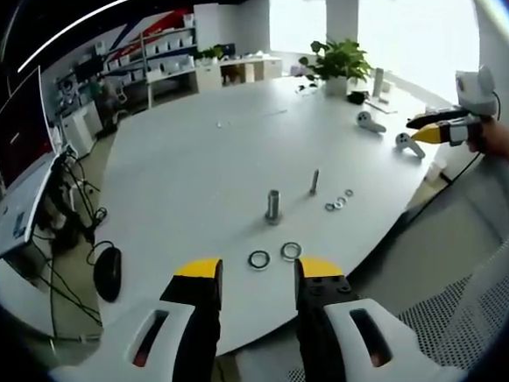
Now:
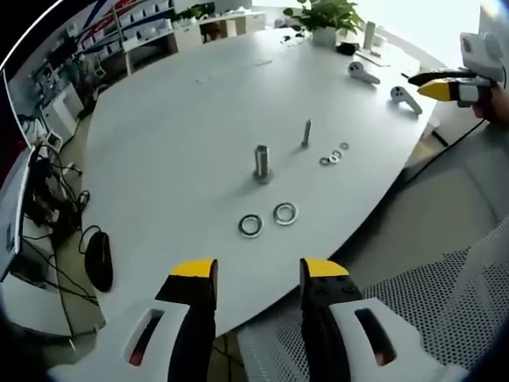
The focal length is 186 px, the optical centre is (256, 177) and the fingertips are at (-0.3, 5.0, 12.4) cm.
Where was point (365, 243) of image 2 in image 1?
[364, 285]
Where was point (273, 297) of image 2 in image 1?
[275, 323]
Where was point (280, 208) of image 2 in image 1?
[287, 246]
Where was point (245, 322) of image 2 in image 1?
[246, 345]
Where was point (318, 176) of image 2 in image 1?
[323, 220]
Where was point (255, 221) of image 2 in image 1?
[263, 256]
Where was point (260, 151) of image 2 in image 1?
[273, 195]
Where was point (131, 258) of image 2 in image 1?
[142, 276]
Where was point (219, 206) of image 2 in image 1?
[230, 241]
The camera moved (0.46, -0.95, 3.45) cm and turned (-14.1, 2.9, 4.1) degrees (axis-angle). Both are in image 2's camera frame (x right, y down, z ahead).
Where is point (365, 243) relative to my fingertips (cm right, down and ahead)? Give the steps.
Match in image 1: (364, 285)
Lens distortion: too large to triangulate
Depth ≈ 23.5 cm
Right of the camera ≈ 16.6 cm
Down from the camera ≈ 9.9 cm
From the fingertips = (right, down, depth) − fingertips = (16.6, 9.9, 23.5) − (-0.3, 5.0, 12.4) = (16.9, 4.9, 11.1) cm
Between the fingers? no
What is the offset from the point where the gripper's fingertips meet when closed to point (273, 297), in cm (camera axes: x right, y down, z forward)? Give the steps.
Match in image 1: (275, 323)
Lens distortion: too large to triangulate
Depth ≈ 20.2 cm
Right of the camera ≈ 2.2 cm
Down from the camera ≈ 15.3 cm
From the fingertips = (right, down, depth) − fingertips = (2.2, 15.3, 20.2) − (-0.3, 5.0, 12.4) = (2.5, 10.3, 7.8) cm
Between the fingers? no
